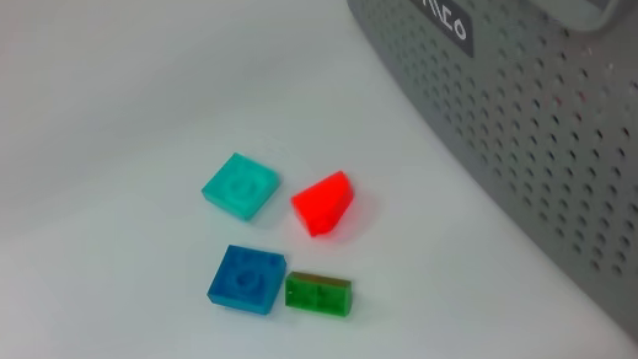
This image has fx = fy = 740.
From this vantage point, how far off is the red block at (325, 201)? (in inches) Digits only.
15.2

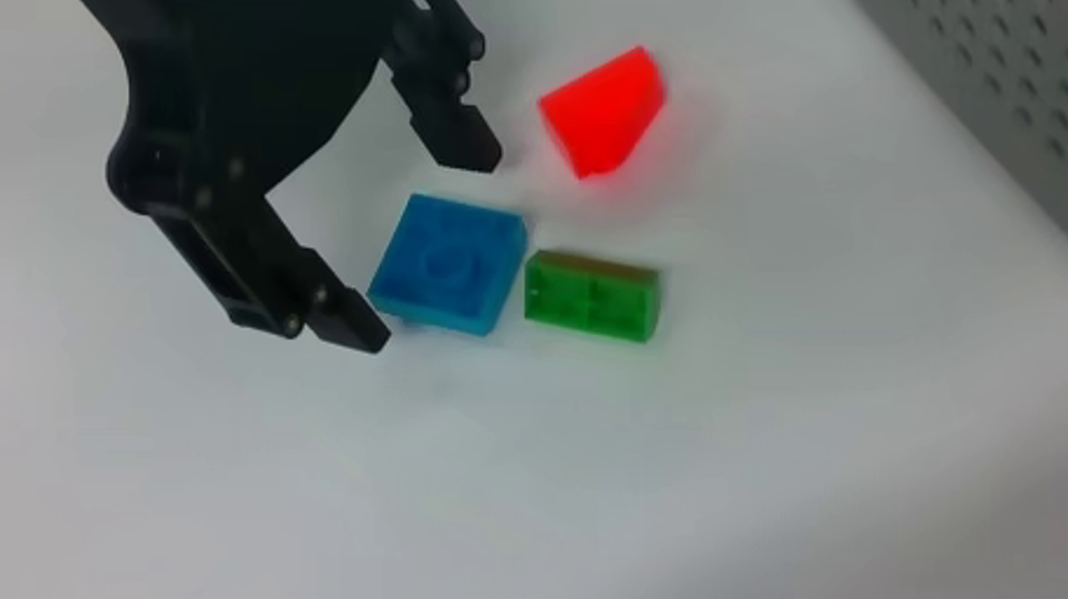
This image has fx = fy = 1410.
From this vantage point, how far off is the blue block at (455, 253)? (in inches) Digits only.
14.1

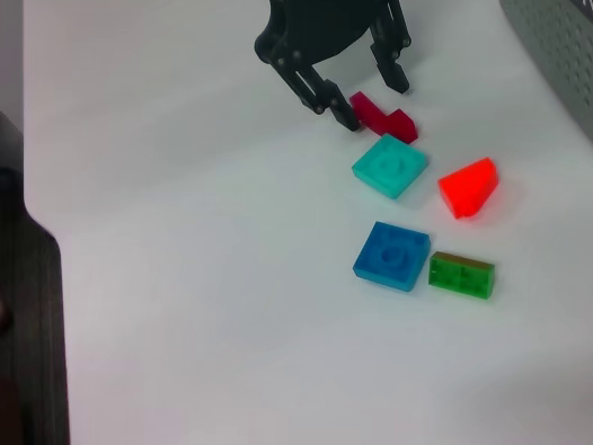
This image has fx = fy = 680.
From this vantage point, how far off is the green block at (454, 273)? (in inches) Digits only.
13.5

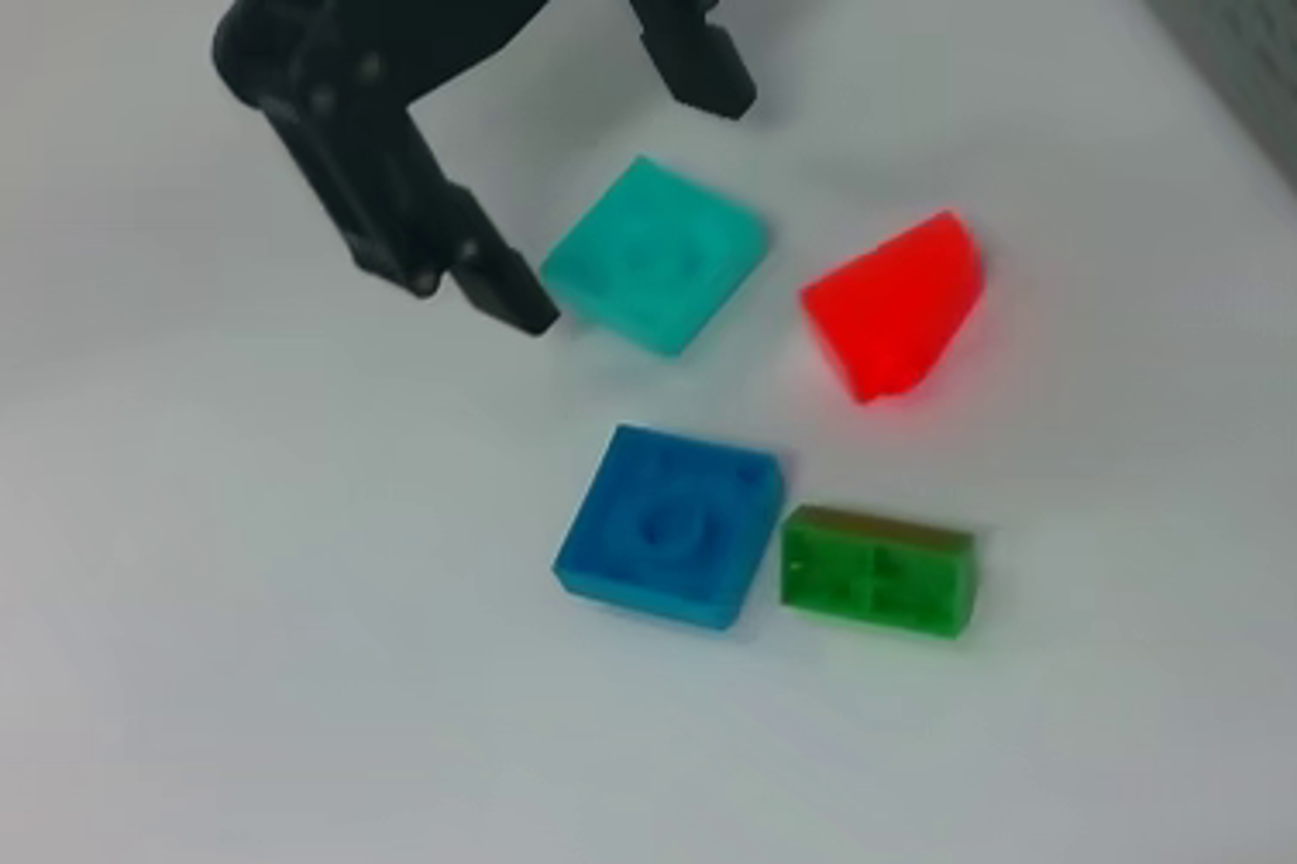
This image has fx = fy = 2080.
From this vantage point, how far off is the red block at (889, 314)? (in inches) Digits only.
14.6

